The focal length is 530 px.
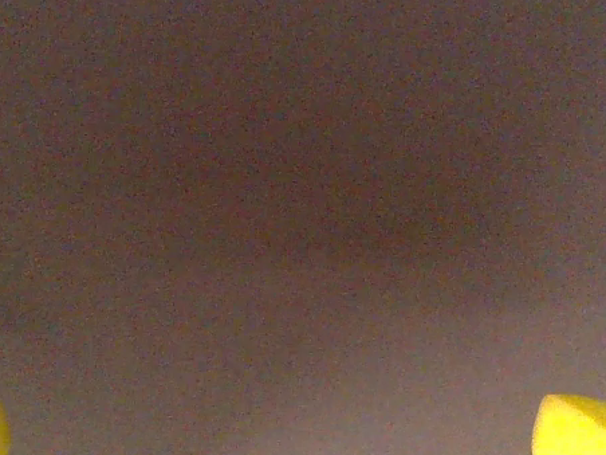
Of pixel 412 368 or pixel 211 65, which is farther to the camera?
pixel 412 368

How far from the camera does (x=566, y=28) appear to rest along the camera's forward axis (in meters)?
0.093

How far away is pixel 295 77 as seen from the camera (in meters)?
0.092

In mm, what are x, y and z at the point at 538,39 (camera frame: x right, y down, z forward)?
(40, -32, 94)

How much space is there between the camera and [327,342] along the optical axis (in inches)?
4.43

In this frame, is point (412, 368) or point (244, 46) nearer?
point (244, 46)

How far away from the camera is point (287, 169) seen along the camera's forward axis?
9.8 cm

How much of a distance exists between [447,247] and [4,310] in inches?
3.57

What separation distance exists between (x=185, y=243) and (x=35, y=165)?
0.102 feet

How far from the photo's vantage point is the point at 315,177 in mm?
99

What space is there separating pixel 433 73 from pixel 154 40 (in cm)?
4.9

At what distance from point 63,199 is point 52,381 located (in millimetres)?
43

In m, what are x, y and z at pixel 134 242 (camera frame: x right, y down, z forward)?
(-0.033, 0.003, 0.100)

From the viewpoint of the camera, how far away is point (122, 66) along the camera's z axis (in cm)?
8.9

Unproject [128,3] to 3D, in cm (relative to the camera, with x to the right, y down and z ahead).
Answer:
(-2.9, -3.7, 8.5)

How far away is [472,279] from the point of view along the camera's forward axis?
0.110 meters

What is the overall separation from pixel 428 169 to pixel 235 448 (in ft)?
0.251

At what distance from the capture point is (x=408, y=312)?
0.366 ft

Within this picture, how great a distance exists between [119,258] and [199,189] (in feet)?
0.070

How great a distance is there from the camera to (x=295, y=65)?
0.091m

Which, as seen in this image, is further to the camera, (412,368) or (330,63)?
(412,368)
